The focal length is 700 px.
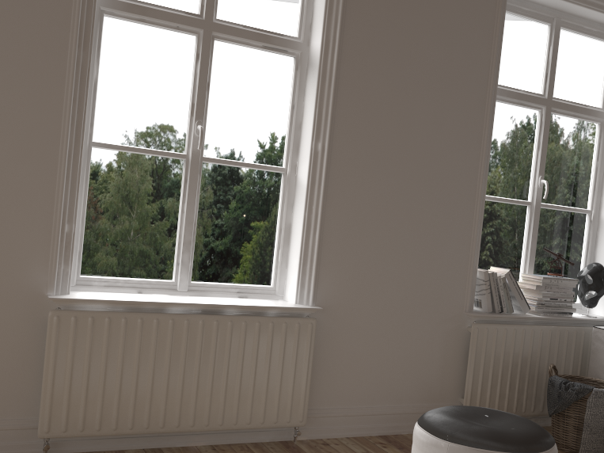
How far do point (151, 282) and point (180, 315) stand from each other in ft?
0.98

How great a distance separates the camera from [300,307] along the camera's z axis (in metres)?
3.34

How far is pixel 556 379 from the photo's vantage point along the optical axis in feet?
12.0

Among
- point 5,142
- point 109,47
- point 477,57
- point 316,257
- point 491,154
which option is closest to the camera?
point 5,142

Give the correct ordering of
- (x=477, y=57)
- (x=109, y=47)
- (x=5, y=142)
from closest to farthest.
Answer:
(x=5, y=142) < (x=109, y=47) < (x=477, y=57)

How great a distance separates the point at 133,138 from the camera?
3269 millimetres

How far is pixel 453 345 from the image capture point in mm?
3846

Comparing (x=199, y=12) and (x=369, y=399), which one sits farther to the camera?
(x=369, y=399)

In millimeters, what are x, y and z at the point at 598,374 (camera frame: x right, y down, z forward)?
(1724, 857, 3999)

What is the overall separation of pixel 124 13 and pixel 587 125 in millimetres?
2931

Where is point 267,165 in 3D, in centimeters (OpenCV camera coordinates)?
(-17, -30, 353)

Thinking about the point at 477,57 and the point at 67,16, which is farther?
the point at 477,57

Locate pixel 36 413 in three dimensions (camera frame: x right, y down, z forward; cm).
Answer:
(-111, 78, 295)

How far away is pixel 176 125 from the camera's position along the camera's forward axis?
3351 mm

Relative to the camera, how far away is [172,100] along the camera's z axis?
10.9 ft

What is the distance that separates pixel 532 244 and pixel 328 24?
1.88m

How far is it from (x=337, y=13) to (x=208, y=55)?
0.66m

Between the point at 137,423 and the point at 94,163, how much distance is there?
1167mm

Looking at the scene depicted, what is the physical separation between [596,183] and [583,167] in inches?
5.6

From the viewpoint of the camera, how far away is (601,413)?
11.6ft

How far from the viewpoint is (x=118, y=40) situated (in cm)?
322

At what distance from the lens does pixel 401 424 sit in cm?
371
